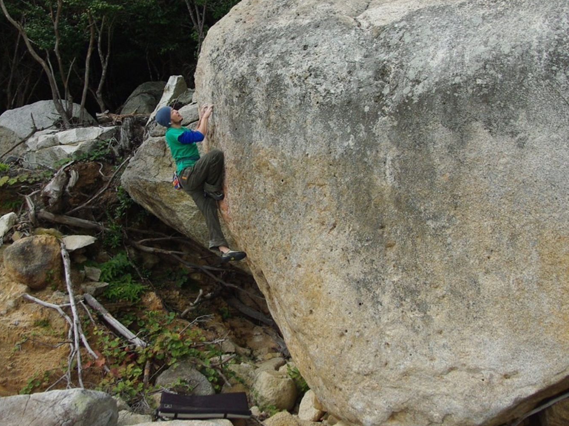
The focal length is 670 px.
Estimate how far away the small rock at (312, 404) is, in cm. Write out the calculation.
Endpoints: (309, 389), (309, 421)
Actual span: about 33.8 cm
Apparent span = 421 - 389 = 32 px
Distance from the camera = focal length * actual span / apparent span = 670 * 33.8 / 32 = 707.7 cm
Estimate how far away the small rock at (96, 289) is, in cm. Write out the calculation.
Endpoints: (80, 286), (107, 286)
Actual span: about 35.6 cm
Apparent span = 107 - 80 = 27 px
Distance from the camera = focal length * actual span / apparent span = 670 * 35.6 / 27 = 883.4 cm
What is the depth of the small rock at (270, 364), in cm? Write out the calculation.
Endpoints: (257, 368), (285, 361)
Actual span: about 34.8 cm
Apparent span = sqrt((285 - 257)^2 + (368 - 361)^2) = 29 px
Distance from the camera = focal length * actual span / apparent span = 670 * 34.8 / 29 = 804.0 cm
